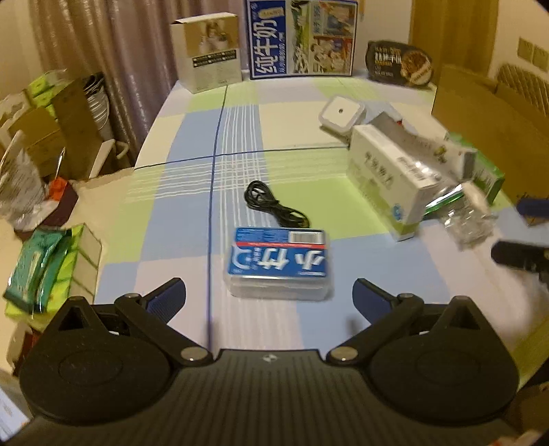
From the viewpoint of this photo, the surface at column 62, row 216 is 0.651 meters away.
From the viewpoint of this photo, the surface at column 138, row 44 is 1.085 meters away.
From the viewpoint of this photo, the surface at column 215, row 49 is 0.485 meters away.
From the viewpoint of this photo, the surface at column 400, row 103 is 0.491 meters away.
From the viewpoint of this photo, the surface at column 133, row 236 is 0.259 meters away.
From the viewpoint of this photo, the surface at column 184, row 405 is 0.041 meters away.
